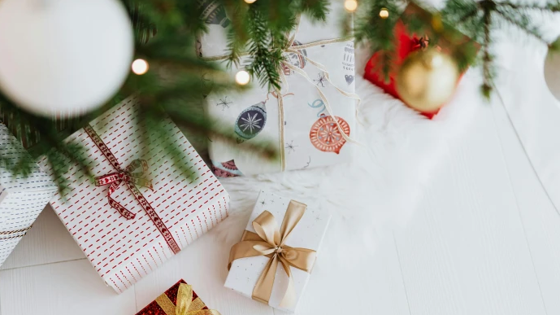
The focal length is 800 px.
The large wrapped present seen at (137,197) and the gift with gold ribbon seen at (276,251): distance? Answer: Roughly 19.1 centimetres in a straight line.
What depth does the camera see the gift with gold ribbon seen at (276,251) at? Answer: Looks like 102.6 centimetres.
What depth does the camera see the large wrapped present seen at (137,197) at? Answer: I'd say 98.6 centimetres.
Where along the depth axis is the surface at (508,204), counting from the camera? Answer: Estimated at 112.1 centimetres.
From this vantage point, how far off is the surface at (501,225)? Answer: Around 111.5 centimetres.
Determine whether the surface at (233,114) is positioned at a distance of less than 200 centimetres from the camera. Answer: yes
What's the camera depth reading for the surface at (266,124)? Answer: Looks like 103.4 centimetres.
